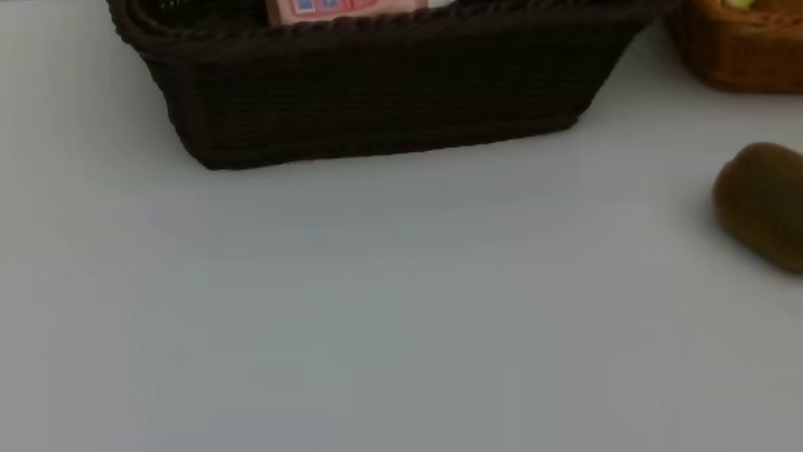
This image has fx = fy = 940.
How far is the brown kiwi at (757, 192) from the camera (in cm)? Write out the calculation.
Actual span ≈ 5.9 cm
Opposite edges: (757, 143), (757, 253)
Apparent span = 253 - 143 = 110 px
Distance = focal length × actual span / apparent span = 940 × 5.9 / 110 = 50.4 cm
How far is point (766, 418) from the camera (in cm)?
45.0
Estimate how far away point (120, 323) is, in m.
0.473
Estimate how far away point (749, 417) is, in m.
0.450
